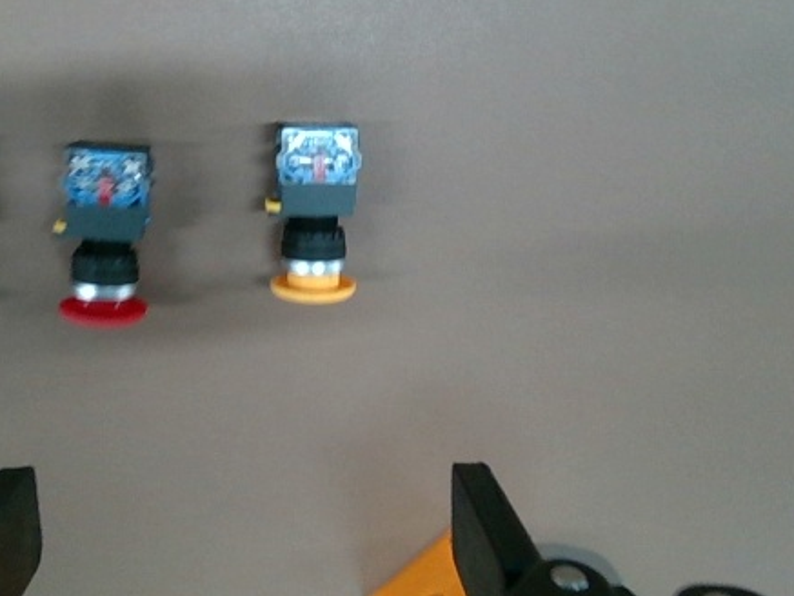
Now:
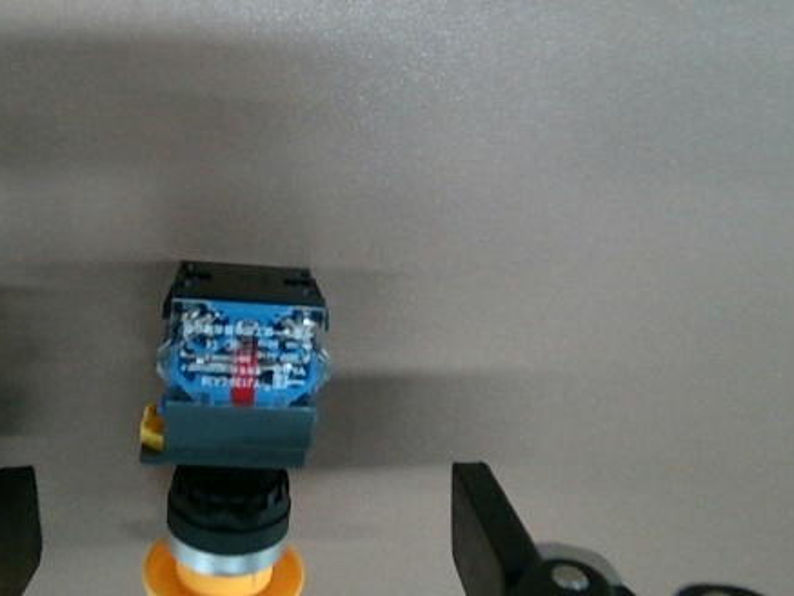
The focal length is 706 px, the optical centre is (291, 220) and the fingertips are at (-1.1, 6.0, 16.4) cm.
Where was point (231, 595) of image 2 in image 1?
[318, 286]
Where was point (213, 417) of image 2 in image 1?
[305, 189]
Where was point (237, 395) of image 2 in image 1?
[316, 176]
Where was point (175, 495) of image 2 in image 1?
[285, 236]
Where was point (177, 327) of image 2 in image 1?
[282, 146]
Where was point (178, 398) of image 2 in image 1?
[287, 180]
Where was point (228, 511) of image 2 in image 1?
[313, 239]
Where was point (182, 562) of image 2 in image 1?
[291, 271]
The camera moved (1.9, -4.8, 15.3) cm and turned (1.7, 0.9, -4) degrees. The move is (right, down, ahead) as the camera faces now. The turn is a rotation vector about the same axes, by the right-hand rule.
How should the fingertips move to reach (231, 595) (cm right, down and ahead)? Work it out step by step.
In image 1: (318, 286)
Lens distortion: small
With the camera's turn undone = (318, 286) rotated by (-1.7, -0.9, 4) degrees = (302, 308)
Disparity in y = 308 - 595 = -287 px
Pixels from centre = 308 - 220 = 88 px
Depth = (focal length · move down - pixels from centre · move ahead) / disparity = (706 · (-4.8) - 88 · 15.3) / (-287) = (-3388.8 - 1346.4) / (-287) = -4735.2 / (-287) = 16.5 cm
Right of the camera = (x - centre x) · depth / focal length = (231 - 291) · 16.5 / 706 = -1.4 cm
Down from the camera = (y - centre y) · depth / focal length = (595 - 220) · 16.5 / 706 = 8.8 cm
From the fingertips = (right, down, depth) - fingertips = (-1.4, 8.8, 16.5) - (-1.1, 6.0, 16.4) = (-0.3, 2.8, 0.1) cm
Would closing now pinch that exact spot? no
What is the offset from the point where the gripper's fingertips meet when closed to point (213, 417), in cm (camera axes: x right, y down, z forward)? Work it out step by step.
In image 1: (305, 189)
Lens distortion: small
With the camera's turn undone = (305, 189) rotated by (-1.7, -0.9, 4) degrees = (295, 211)
Disparity in y = 211 - 417 = -206 px
Pixels from centre = 211 - 220 = -9 px
Depth = (focal length · move down - pixels from centre · move ahead) / disparity = (706 · (-4.8) - (-9) · 15.3) / (-206) = (-3388.8 - (-137.7)) / (-206) = -3251.1 / (-206) = 15.8 cm
Right of the camera = (x - centre x) · depth / focal length = (213 - 291) · 15.8 / 706 = -1.7 cm
Down from the camera = (y - centre y) · depth / focal length = (417 - 220) · 15.8 / 706 = 4.4 cm
From the fingertips = (right, down, depth) - fingertips = (-1.7, 4.4, 15.8) - (-1.1, 6.0, 16.4) = (-0.6, -1.6, -0.6) cm
Would closing now pinch that exact spot? maybe
